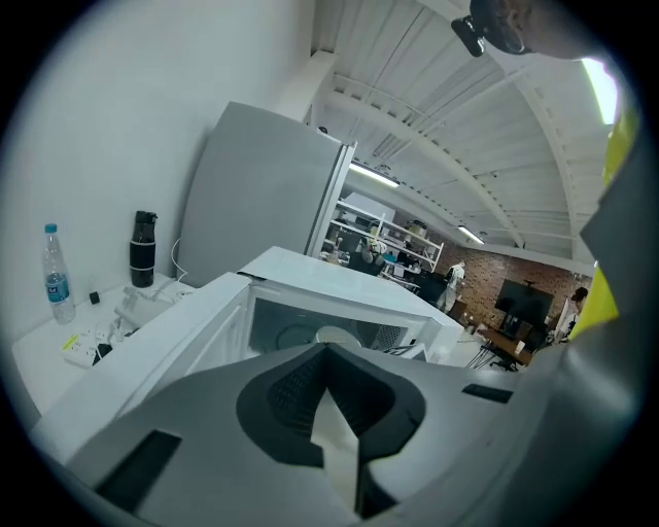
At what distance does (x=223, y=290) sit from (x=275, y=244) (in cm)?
45.9

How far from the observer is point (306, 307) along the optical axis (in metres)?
0.215

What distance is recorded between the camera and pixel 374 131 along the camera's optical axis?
6.465 feet

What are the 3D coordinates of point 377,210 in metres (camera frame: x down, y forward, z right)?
(-1.573, 4.313, 1.399)

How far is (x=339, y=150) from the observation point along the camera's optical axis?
0.546 m

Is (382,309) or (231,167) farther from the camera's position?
(231,167)

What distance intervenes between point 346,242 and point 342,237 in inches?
4.93

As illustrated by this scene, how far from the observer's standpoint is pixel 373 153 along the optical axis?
2.612 meters

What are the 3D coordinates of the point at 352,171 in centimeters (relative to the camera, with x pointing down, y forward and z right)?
(-227.3, 345.1, 56.3)

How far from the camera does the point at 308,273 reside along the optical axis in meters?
0.286

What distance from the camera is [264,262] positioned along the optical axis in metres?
0.254

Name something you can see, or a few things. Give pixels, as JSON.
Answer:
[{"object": "open door", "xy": [155, 339]}]

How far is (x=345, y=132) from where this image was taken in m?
2.217

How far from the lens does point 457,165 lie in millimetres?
1785

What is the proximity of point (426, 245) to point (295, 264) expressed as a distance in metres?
4.497

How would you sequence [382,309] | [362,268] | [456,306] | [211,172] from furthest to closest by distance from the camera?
1. [456,306]
2. [362,268]
3. [211,172]
4. [382,309]

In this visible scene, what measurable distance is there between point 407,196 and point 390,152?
4.693ft

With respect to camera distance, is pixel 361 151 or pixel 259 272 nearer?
pixel 259 272
